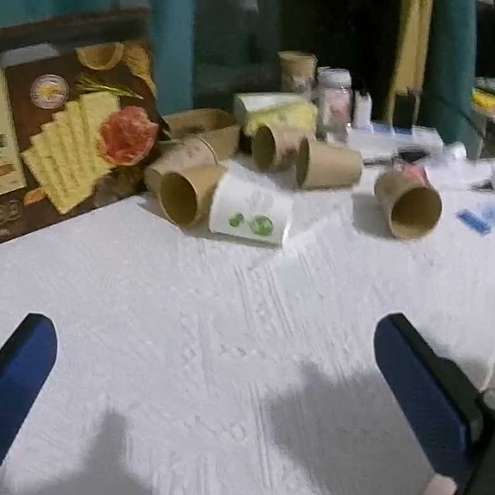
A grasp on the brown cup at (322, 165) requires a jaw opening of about 6.0 cm.
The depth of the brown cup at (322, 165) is 51.0 cm.
